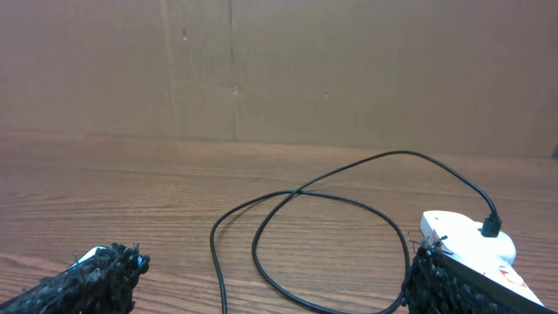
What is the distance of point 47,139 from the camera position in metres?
0.660

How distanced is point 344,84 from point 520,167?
0.374 metres

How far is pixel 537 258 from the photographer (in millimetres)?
336

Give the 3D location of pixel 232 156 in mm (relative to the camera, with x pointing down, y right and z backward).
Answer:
(1, -90, -584)

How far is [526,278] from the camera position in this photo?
0.310 m

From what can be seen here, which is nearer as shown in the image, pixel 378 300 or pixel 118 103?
pixel 378 300

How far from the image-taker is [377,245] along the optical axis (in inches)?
14.06

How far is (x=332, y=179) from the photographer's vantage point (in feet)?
1.646

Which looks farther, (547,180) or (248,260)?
(547,180)

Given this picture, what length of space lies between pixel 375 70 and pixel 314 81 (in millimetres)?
121

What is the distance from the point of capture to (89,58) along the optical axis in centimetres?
62.4

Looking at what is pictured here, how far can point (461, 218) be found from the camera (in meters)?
0.363

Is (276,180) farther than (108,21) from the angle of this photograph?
No

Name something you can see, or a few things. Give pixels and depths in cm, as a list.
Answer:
- socket (461, 237): 28.8 cm

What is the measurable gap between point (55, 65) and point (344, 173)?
68.6 cm

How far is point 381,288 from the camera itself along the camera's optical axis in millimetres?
300

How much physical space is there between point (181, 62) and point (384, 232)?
20.11 inches

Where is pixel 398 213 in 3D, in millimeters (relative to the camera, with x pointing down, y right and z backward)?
(85, 181, -416)
